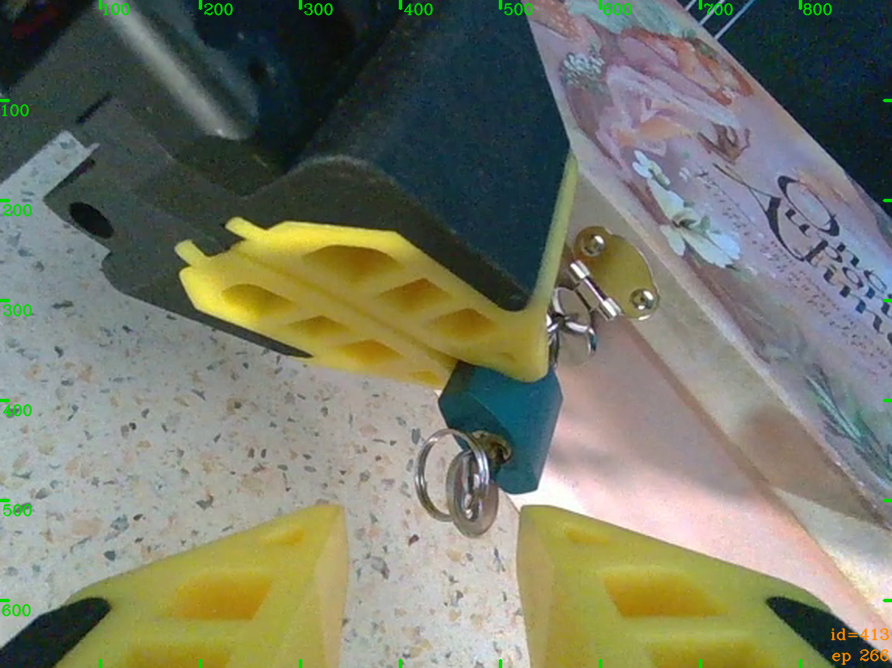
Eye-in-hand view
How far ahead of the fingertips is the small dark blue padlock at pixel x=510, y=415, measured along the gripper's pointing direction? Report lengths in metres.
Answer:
0.014
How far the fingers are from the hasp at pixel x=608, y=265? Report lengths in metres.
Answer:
0.068
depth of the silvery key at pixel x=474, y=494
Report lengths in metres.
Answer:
0.099
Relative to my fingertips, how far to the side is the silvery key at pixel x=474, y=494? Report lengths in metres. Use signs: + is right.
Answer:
0.007
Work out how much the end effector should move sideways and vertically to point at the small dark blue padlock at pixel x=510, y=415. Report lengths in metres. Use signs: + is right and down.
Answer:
(0.013, -0.012)
